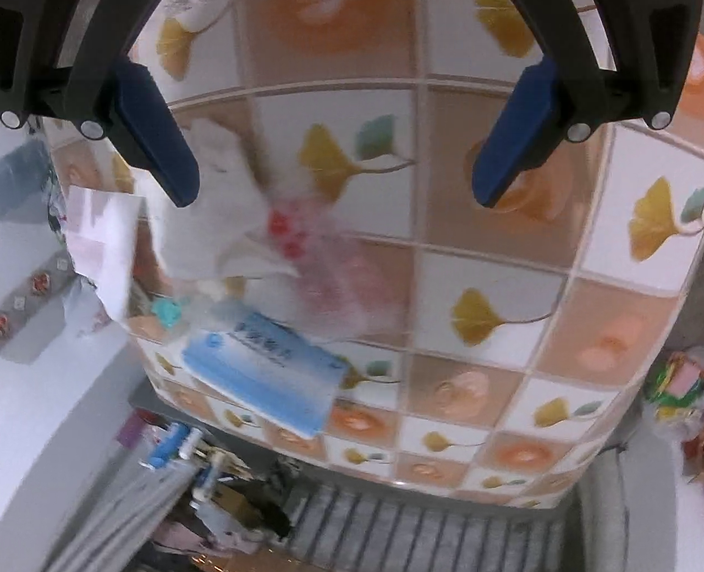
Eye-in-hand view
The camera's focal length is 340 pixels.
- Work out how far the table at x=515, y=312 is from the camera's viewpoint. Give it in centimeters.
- 21.0 cm
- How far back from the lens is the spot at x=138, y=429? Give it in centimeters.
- 102.3 cm
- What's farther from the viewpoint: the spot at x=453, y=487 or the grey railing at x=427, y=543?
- the grey railing at x=427, y=543
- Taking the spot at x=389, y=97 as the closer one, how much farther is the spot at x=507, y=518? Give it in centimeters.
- 150.4 cm
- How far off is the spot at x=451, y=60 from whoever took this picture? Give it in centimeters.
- 13.0 cm
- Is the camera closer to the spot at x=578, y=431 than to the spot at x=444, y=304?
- no
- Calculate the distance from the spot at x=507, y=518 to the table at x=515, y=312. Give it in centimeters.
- 227.3 cm
